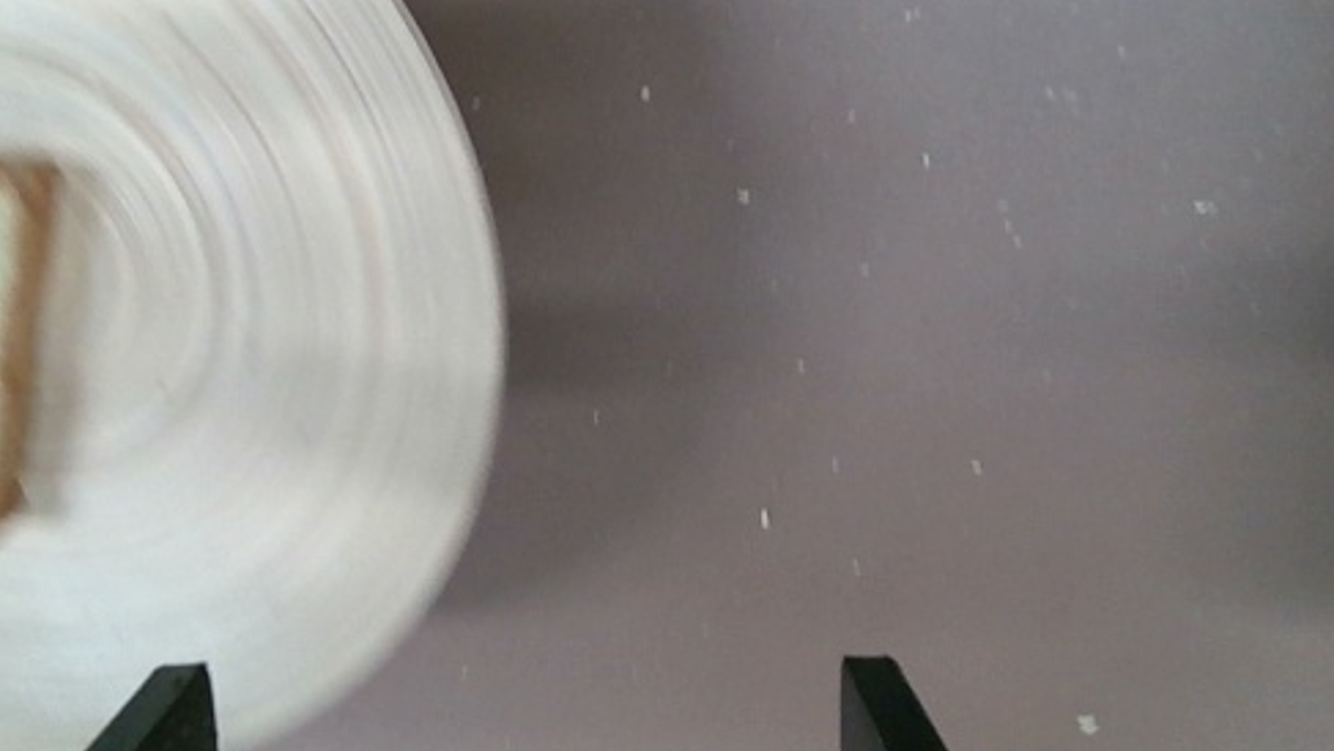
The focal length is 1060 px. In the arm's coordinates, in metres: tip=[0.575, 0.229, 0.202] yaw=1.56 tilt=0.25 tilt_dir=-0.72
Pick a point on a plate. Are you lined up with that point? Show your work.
Plate: at (247, 56)
Where the gripper would land: (659, 290)
Error right in the image ≈ -0.117 m
Error up in the image ≈ 0.080 m
Image right, in the arm's axes = (cos(yaw), sin(yaw)) = (cos(1.56), sin(1.56)) = (0.011, 1.000)
Image up, in the arm's axes = (-sin(yaw), cos(yaw)) = (-1.000, 0.011)
Move = error right × image right + error up × image up = -0.117 × (0.011, 1.000) + 0.080 × (-1.000, 0.011) = (-0.081, -0.116) m
Goal = tip + move = (0.575, 0.229) + (-0.081, -0.116) = (0.494, 0.113) m
Length of the move = √((-0.081)² + (-0.116)²) = 0.141 m
Lined up (within 0.02 m)? 0.141 ≥ 0.02, so no
